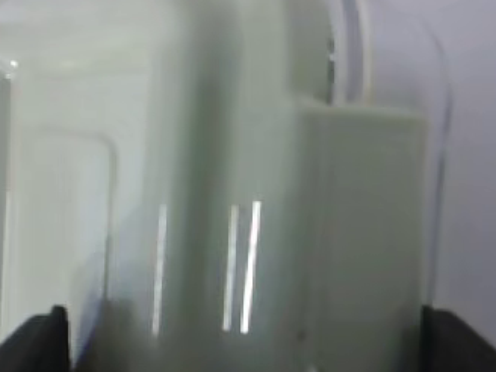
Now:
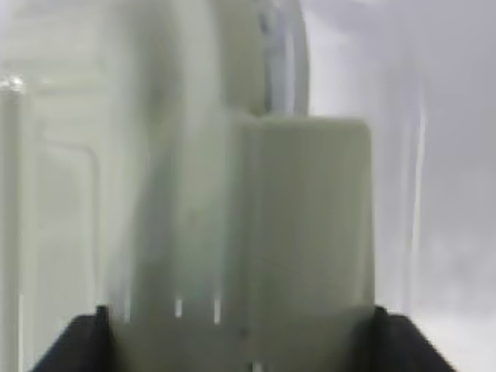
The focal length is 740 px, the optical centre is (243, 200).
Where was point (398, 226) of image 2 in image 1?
hidden
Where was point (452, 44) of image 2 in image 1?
[394, 0]
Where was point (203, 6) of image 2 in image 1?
moved
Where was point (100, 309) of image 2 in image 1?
moved
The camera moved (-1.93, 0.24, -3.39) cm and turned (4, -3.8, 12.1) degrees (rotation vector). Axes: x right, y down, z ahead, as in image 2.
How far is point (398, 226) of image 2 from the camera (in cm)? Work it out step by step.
Match in image 1: hidden, so can't triangulate
Depth ≈ 20.6 cm
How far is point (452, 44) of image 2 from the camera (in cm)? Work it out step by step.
Match in image 1: (394, 0)
Lens distortion: small
With the camera's turn undone = (394, 0) rotated by (-4, 3.8, -12.1) degrees = (402, 20)
Shift in x = 402 − 452 = -50 px
Pixels from centre = 402 − 243 = 159 px
Depth = (focal length × move right − pixels from centre × move ahead) / shift = (740 × (-1.93) − 159 × (-3.39)) / (-50) = (-1428.2 − (-539.01)) / (-50) = -889.19 / (-50) = 17.8 cm
